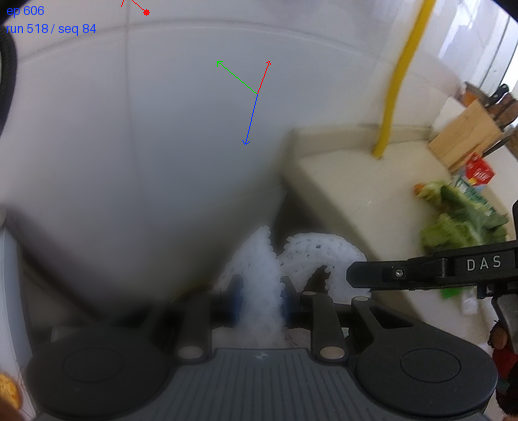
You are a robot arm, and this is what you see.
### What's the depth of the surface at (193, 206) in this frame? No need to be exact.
31 centimeters.

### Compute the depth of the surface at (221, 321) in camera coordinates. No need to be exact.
9 centimeters.

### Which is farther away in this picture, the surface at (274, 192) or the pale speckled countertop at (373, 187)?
The surface at (274, 192).

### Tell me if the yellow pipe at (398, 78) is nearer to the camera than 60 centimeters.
Yes.

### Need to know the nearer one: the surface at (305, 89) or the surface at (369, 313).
The surface at (369, 313).

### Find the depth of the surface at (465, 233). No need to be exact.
23 centimeters.

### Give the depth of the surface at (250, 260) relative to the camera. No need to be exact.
13 centimeters.

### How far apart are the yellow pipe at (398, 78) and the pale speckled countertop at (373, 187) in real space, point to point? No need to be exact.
20 centimeters.

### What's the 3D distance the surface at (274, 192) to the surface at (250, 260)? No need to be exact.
27 centimeters.

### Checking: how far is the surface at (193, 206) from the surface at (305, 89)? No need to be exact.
21 centimeters.

